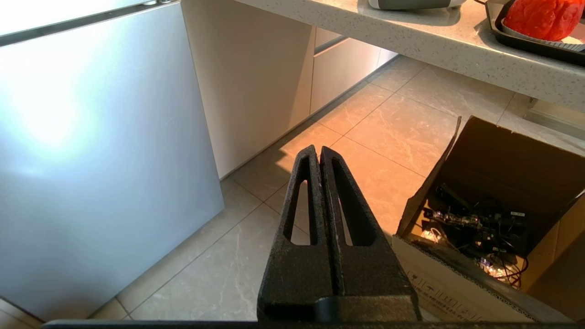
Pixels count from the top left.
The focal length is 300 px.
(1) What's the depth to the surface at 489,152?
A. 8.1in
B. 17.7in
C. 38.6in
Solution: C. 38.6in
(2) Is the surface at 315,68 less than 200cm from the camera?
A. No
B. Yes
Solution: B. Yes
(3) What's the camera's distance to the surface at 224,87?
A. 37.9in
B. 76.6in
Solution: A. 37.9in
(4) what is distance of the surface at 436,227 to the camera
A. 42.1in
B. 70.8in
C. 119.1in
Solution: A. 42.1in
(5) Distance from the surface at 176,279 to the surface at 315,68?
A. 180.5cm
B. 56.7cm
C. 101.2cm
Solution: C. 101.2cm
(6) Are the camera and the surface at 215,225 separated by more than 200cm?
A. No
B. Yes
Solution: A. No
